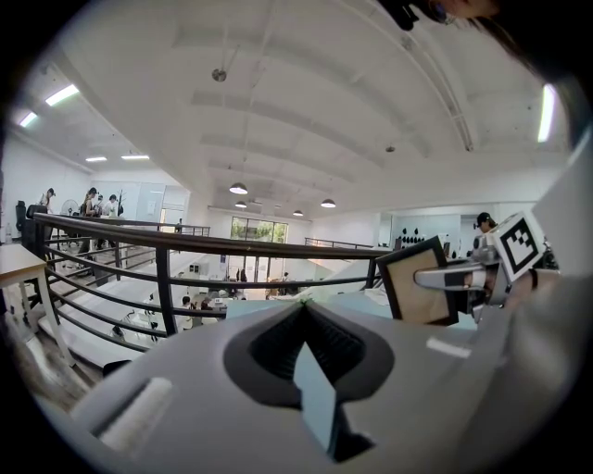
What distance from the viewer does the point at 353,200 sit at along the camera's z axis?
4.789 meters

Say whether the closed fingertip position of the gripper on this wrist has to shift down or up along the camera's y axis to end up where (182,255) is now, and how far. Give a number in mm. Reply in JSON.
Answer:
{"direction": "down", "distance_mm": 560}

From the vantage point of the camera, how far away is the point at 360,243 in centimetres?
488.5

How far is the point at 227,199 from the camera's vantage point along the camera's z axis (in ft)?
18.100

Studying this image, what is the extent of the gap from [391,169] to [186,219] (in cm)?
663.0

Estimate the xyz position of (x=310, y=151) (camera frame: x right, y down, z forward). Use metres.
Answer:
(0.325, -2.310, 3.533)

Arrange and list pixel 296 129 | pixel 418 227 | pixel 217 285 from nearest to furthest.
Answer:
1. pixel 217 285
2. pixel 296 129
3. pixel 418 227

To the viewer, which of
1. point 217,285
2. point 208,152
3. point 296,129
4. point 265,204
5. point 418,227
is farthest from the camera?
point 265,204

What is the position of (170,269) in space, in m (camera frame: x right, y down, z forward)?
(-3.122, 0.874, 2.623)

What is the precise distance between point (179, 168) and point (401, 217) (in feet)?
23.391

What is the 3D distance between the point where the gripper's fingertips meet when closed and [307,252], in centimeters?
66.3

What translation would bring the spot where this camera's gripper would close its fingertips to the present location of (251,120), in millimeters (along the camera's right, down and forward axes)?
(-1070, -2591, 2398)

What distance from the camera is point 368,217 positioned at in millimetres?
4886

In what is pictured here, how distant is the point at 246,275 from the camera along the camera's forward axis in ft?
20.464

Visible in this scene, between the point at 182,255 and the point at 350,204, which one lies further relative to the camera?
the point at 350,204

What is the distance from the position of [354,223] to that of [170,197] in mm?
6522

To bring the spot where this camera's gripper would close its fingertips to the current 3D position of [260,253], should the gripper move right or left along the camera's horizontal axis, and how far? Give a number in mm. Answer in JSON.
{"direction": "left", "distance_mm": 199}

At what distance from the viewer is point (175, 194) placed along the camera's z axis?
3.463 meters

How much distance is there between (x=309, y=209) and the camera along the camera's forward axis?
665.0cm

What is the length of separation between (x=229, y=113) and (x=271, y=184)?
10.265 feet

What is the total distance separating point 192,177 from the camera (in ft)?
10.774

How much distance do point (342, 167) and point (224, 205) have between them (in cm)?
496.3

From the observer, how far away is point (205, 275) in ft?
17.545

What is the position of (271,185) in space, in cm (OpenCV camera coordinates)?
(-112.7, -195.0, 534.4)

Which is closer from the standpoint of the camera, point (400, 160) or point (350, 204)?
point (400, 160)

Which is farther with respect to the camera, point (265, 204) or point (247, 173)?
point (265, 204)

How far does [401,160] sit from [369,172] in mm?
1156
